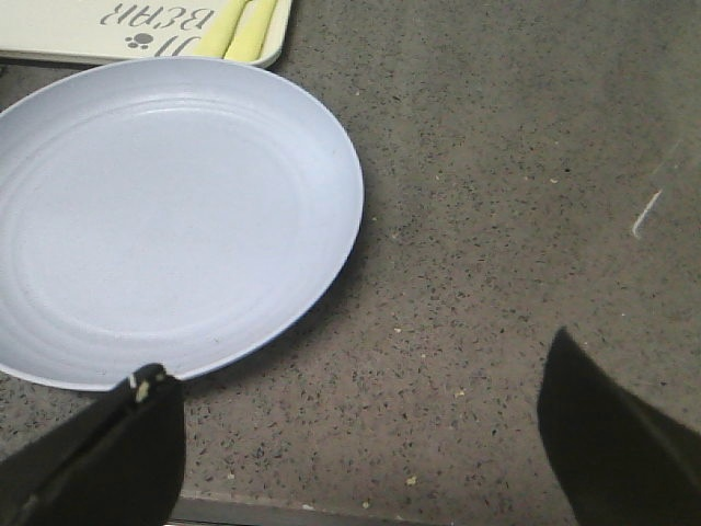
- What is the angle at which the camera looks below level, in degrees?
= 57
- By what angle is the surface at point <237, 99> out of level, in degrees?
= 39
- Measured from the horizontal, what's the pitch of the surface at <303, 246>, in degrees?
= 22
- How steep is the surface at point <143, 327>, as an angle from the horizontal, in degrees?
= 1
